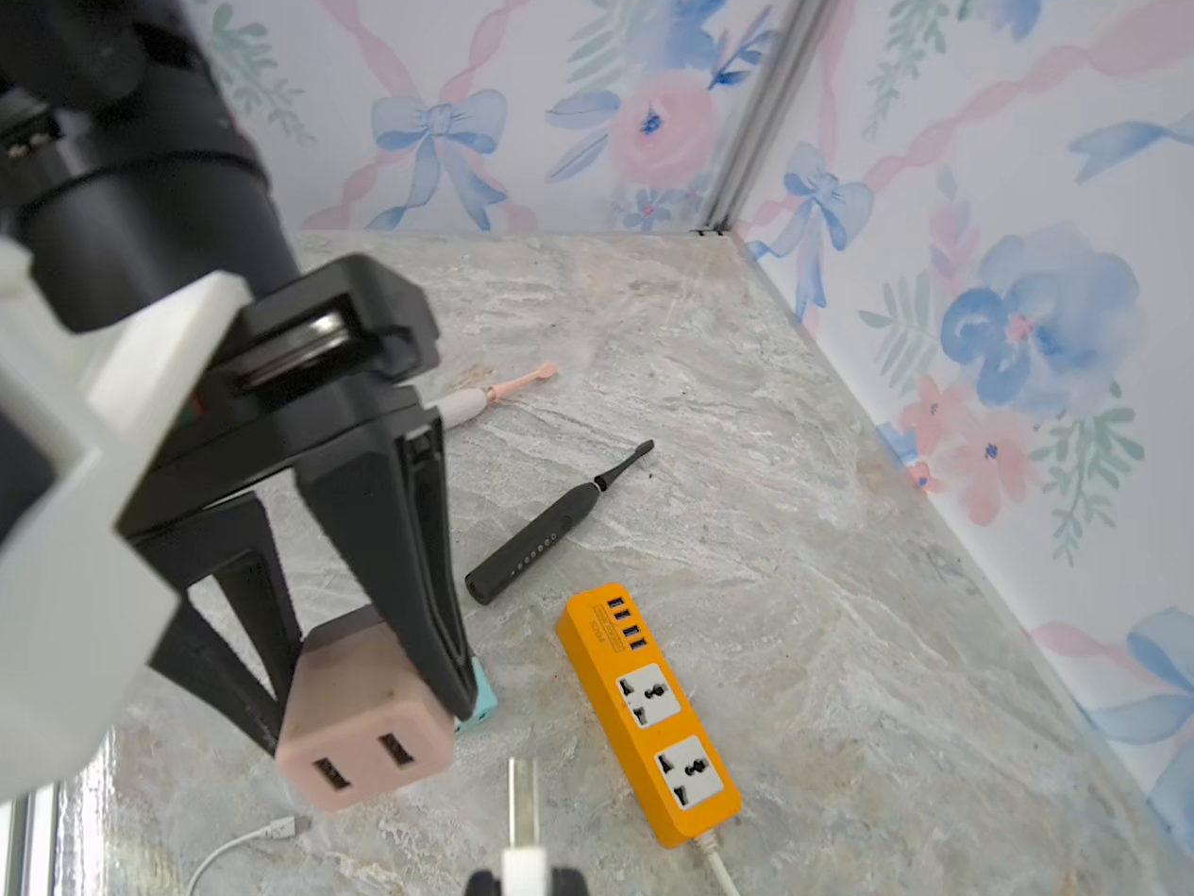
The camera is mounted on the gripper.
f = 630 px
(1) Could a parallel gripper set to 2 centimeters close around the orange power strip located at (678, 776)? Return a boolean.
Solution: false
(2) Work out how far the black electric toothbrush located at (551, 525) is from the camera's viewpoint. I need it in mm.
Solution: approx. 481 millimeters
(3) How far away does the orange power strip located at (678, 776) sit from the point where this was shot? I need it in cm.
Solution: approx. 38.8 centimeters
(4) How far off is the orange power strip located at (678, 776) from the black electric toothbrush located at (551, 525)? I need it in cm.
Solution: approx. 18.9 centimeters
